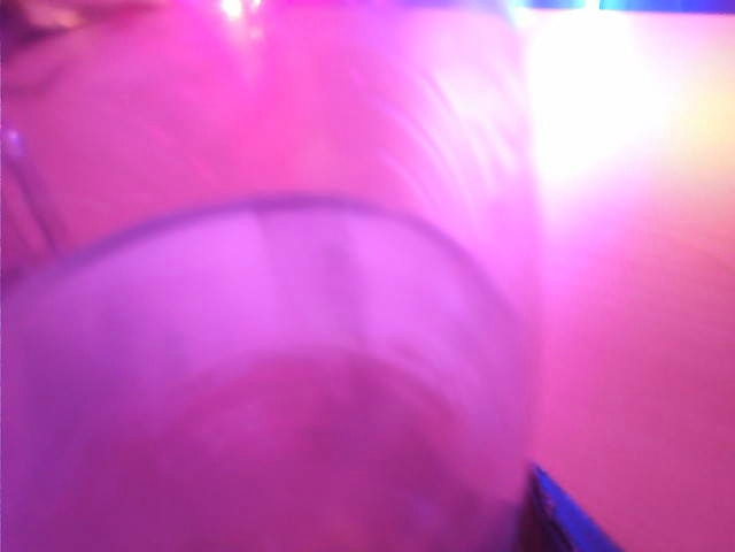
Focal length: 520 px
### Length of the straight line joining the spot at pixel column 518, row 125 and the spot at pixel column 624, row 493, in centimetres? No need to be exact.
About 28 cm.

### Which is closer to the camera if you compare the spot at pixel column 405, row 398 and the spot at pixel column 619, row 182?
The spot at pixel column 405, row 398.

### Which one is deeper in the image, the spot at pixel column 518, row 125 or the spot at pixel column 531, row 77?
The spot at pixel column 531, row 77.

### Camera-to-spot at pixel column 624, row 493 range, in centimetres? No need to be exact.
About 17 cm.

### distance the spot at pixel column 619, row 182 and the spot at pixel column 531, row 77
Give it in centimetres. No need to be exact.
About 18 cm.

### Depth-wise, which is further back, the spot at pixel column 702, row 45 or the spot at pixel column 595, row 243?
The spot at pixel column 702, row 45.

